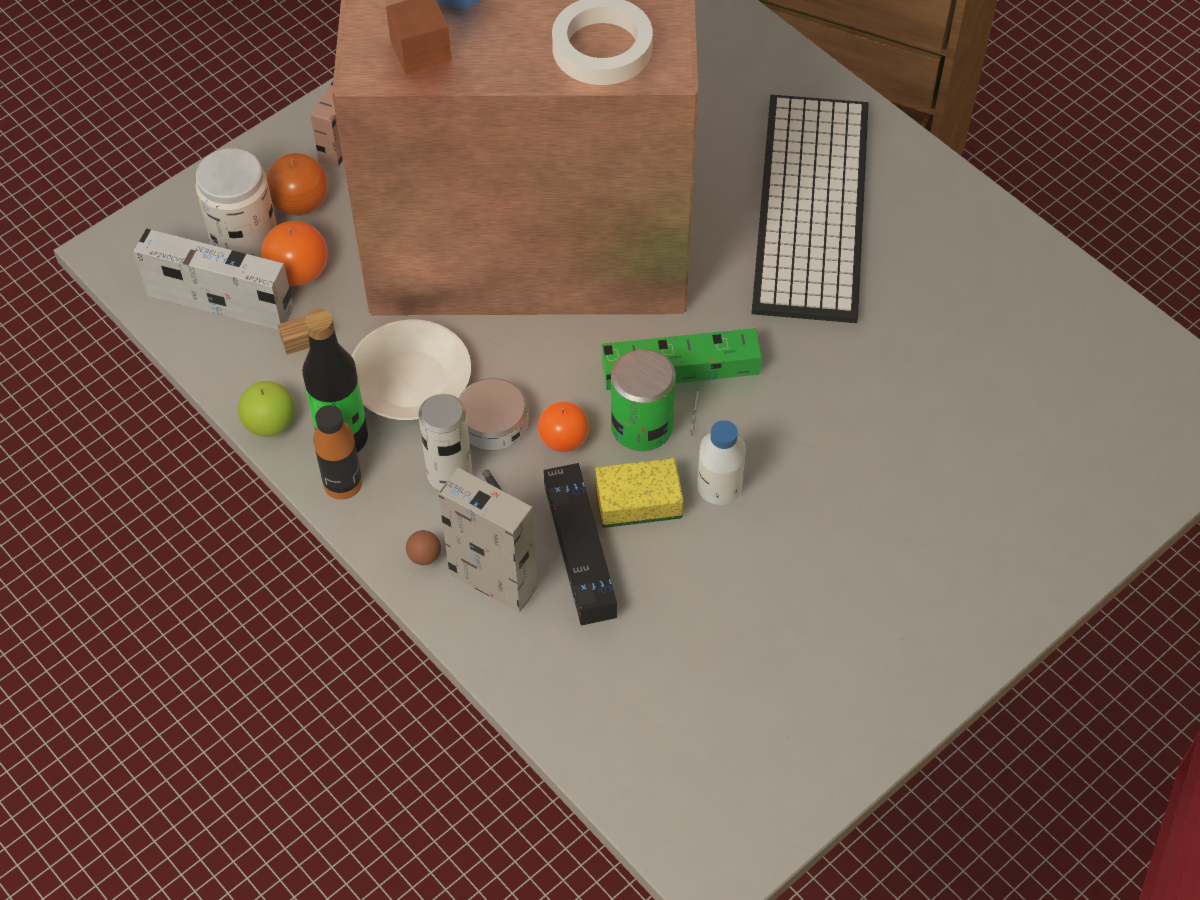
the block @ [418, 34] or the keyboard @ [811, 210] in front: The block.
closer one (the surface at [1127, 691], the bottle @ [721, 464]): The bottle @ [721, 464].
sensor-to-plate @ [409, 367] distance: 7.9 feet.
